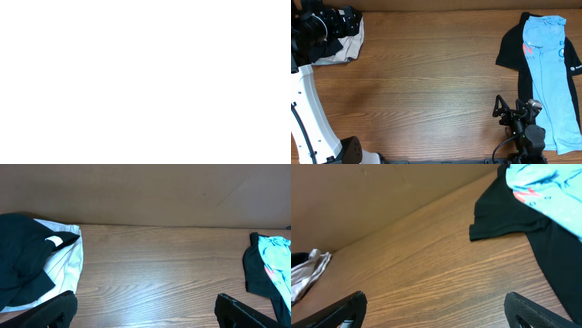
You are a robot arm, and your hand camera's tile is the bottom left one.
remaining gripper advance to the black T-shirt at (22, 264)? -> I'd say 0.22 m.
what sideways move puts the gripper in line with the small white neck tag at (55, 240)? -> It's 0.24 m left.
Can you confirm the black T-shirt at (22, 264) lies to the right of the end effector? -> No.
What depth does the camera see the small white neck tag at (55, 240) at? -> It's 0.38 m away.
